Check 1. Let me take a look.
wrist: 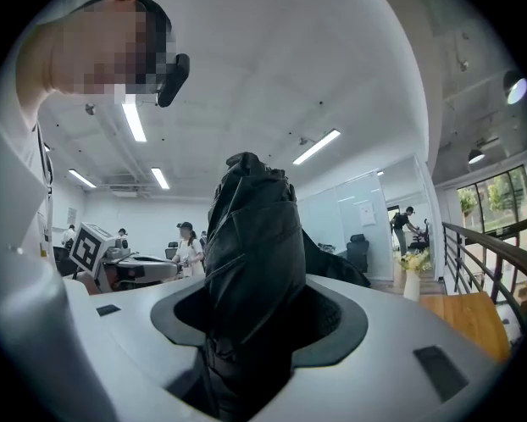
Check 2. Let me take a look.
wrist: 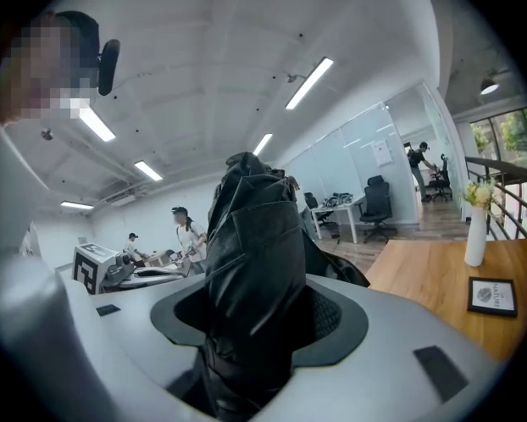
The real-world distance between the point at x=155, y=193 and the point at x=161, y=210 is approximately 0.60 meters.
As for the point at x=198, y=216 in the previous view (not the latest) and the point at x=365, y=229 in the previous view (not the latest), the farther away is the point at x=198, y=216 in the previous view (not the latest).
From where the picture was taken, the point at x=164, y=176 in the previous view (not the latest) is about 3.72 meters away.
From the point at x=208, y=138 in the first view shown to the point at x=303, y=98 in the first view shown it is 2.27 meters.
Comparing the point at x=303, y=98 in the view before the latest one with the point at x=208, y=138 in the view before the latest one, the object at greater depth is the point at x=208, y=138 in the view before the latest one.
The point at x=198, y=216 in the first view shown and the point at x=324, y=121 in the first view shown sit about 4.78 meters from each other.
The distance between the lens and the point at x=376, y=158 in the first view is 2.28 meters.
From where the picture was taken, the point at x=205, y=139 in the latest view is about 3.28 meters away.
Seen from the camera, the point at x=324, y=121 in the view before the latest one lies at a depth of 2.56 meters.
